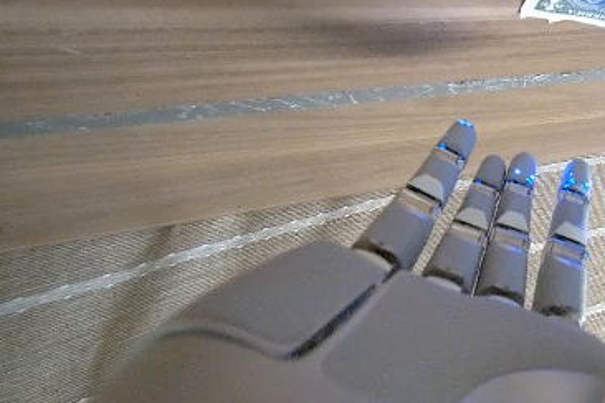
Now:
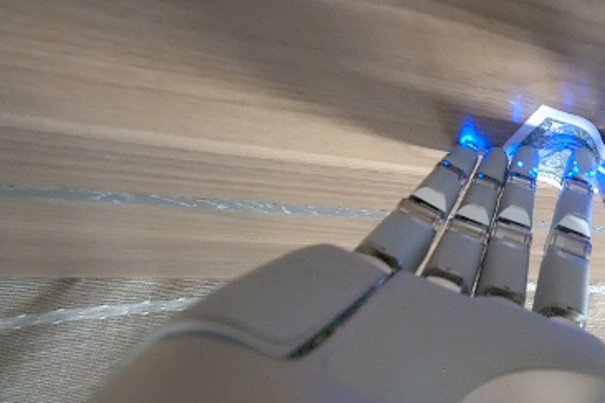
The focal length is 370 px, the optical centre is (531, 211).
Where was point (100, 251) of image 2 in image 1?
[190, 187]
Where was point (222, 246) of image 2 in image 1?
[295, 161]
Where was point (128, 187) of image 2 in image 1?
[210, 94]
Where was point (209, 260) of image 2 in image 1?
[283, 181]
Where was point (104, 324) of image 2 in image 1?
[211, 260]
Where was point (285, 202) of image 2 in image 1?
[353, 88]
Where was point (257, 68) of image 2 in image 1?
out of view
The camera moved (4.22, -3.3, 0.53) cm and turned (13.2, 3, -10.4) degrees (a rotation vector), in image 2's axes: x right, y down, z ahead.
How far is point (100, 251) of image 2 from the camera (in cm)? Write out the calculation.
In image 1: (190, 187)
Lens distortion: small
Without the rotation = (190, 187) rotated by (-13.2, -3, 10.4) degrees = (158, 207)
Parallax in x = 158 - 100 = 58 px
Pixels from centre = 158 - 531 = -373 px
Depth = (focal length · move right - pixels from centre · move ahead) / parallax = (370 · 4.22 - (-373) · 0.53) / 58 = (1561.4 - (-197.69)) / 58 = 1759.09 / 58 = 30.3 cm
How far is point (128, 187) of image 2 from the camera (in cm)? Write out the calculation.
In image 1: (210, 94)
Lens distortion: small, but non-square pixels can throw off triangulation
Estimated depth ≈ 20.7 cm
